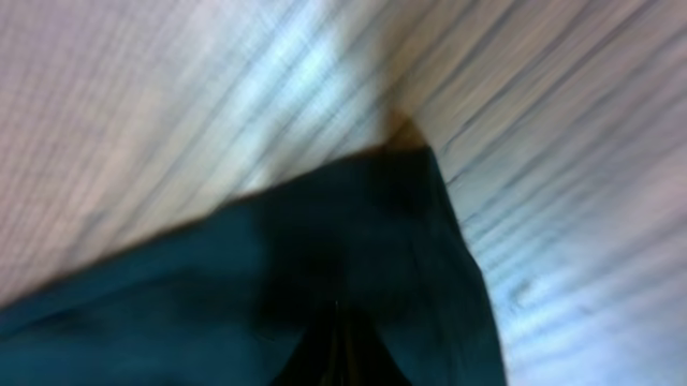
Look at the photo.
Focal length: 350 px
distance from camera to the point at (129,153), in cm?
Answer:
~10.6 centimeters
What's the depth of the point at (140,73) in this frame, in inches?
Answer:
~3.8 inches
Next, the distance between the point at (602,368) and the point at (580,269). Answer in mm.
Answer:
~42 millimeters
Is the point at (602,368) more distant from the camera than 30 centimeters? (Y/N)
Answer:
N
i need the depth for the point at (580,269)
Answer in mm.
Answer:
~105 millimeters
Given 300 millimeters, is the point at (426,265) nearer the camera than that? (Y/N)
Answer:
Y
